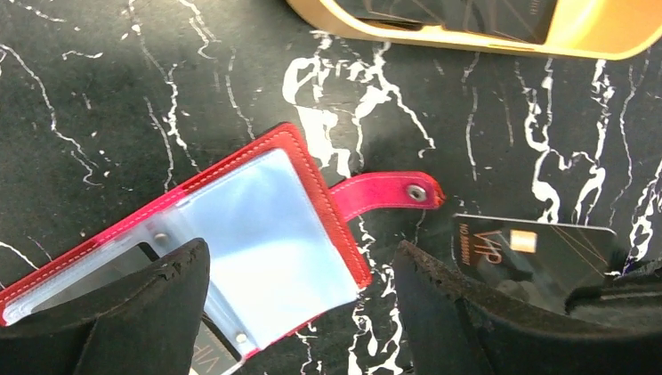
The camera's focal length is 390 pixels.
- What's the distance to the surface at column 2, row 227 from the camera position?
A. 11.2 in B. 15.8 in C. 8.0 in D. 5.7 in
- D.
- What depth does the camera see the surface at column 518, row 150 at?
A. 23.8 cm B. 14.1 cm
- A.
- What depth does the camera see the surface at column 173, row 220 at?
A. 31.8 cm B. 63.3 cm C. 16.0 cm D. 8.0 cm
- C.
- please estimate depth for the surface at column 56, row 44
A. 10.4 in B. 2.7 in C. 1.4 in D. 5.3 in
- D.
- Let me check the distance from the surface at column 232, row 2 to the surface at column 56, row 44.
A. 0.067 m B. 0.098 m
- A.
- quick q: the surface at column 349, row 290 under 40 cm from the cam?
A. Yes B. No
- A.
